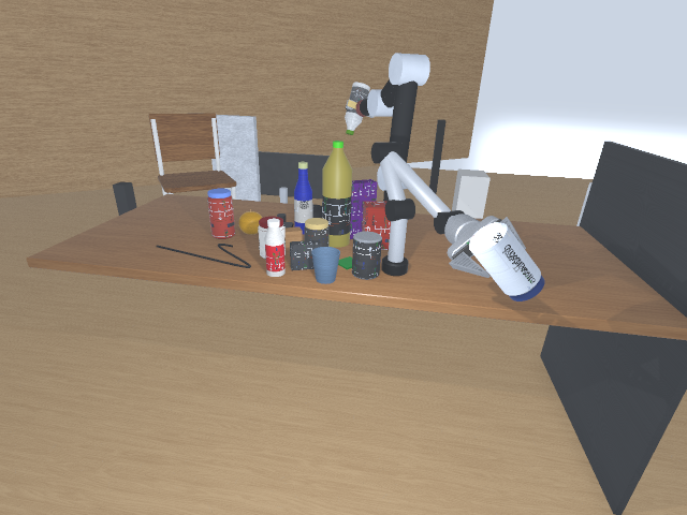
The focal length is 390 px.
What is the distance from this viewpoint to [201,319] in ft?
6.234

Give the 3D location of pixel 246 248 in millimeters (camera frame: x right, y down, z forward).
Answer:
(-293, -28, 1173)

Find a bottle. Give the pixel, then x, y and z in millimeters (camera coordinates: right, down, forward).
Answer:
(352,114), at (34, -536, 1453)

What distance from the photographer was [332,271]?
3.183ft

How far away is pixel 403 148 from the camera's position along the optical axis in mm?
1193

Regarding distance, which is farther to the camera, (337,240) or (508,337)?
(508,337)

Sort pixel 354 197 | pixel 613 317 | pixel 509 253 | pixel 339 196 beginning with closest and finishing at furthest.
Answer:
1. pixel 509 253
2. pixel 613 317
3. pixel 339 196
4. pixel 354 197

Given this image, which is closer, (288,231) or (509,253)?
(509,253)

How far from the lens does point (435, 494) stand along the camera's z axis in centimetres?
112.8

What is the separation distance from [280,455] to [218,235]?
722mm

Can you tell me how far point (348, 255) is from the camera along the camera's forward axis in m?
1.146

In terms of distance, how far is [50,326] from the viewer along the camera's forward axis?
1807mm

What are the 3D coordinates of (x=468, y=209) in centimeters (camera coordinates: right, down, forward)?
(83.0, -31.7, 257.6)

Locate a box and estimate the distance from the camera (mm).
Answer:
(377, 221), 1153 mm

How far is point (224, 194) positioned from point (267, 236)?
0.991ft

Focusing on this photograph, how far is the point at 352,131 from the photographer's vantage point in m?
1.483

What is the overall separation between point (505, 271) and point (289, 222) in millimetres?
875

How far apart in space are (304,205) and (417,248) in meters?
0.384

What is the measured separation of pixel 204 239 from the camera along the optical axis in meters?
1.224
